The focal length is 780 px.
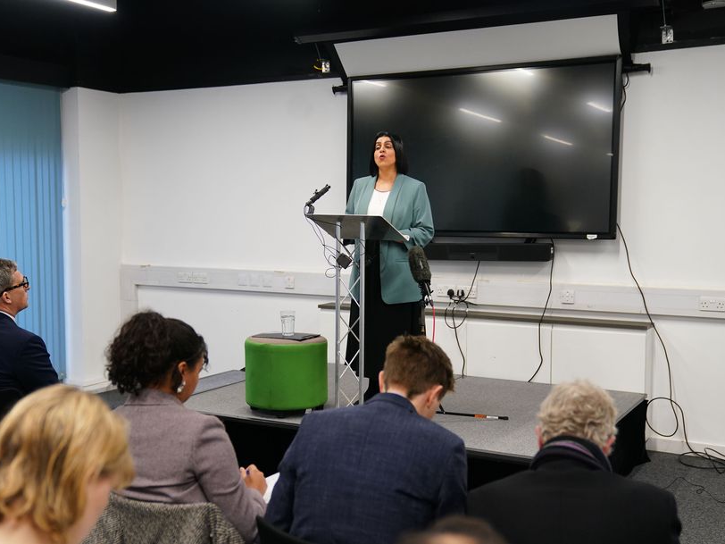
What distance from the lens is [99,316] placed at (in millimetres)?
6474

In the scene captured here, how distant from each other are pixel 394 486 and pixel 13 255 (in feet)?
16.2

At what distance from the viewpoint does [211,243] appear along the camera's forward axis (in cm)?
635

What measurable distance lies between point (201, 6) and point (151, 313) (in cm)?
462

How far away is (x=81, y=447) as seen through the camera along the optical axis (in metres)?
1.11

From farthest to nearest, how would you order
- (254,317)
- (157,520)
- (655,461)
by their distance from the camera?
(254,317) > (655,461) > (157,520)

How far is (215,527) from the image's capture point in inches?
75.7

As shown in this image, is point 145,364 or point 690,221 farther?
point 690,221

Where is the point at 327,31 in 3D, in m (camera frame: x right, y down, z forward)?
(-0.24, -1.63, 5.34)

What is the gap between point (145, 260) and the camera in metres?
6.64

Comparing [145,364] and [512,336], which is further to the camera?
[512,336]

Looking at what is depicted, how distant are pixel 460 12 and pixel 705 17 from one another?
4.70ft

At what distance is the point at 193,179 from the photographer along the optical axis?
251 inches

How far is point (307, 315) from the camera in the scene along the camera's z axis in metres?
5.95

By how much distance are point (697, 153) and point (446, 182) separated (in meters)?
1.54

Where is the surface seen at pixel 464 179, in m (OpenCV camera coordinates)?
(0.68, -0.61, 5.22)

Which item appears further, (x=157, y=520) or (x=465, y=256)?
(x=465, y=256)

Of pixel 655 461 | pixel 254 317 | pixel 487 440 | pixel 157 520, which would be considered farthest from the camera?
pixel 254 317

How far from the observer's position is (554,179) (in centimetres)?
496

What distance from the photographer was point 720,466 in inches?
179

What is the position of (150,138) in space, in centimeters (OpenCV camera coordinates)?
(-177, -112, 652)

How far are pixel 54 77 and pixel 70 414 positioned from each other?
5621 mm

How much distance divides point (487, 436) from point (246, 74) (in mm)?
3762
